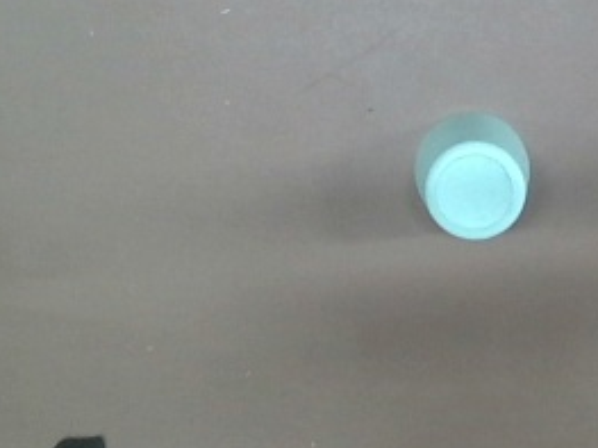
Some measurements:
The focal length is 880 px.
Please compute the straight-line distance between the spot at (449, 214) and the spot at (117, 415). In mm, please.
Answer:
287 millimeters
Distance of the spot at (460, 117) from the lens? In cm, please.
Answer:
55.2 centimeters
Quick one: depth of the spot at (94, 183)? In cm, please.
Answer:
60.7 centimeters
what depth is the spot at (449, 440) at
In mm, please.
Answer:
603 millimeters
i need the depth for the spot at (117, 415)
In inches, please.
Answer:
25.2 inches
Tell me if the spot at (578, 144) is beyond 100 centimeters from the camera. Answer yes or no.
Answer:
no
